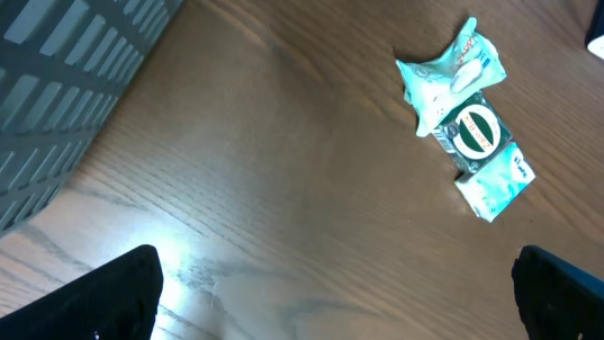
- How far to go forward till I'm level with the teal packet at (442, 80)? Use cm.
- 26.9 centimetres.
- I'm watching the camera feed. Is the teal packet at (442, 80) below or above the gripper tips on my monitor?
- Above.
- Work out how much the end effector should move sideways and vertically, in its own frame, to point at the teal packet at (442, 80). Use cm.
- 10.3 centimetres right and 3.2 centimetres down.
